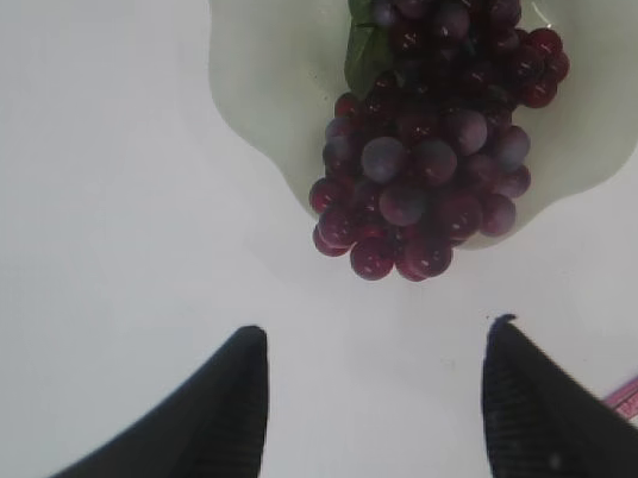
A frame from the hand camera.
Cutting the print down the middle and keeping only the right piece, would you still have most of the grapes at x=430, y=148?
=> Yes
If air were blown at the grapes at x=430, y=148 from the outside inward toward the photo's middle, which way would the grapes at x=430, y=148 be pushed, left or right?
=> Left
